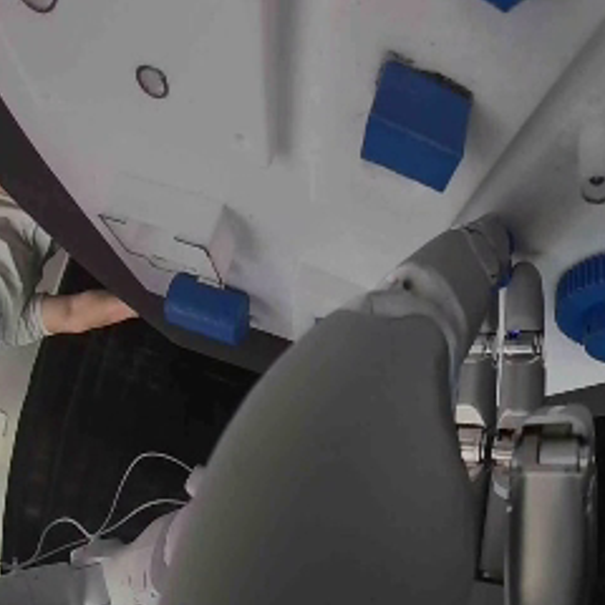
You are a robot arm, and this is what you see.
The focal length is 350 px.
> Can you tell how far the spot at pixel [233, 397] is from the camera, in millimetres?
1309 mm.
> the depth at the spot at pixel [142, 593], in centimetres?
34.8 cm.
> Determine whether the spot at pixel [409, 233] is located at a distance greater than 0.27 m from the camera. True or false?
False.
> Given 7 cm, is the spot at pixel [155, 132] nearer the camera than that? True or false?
False.
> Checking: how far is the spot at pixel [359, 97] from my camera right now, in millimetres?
84 mm.
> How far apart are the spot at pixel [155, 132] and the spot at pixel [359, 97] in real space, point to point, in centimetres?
8.3 cm.
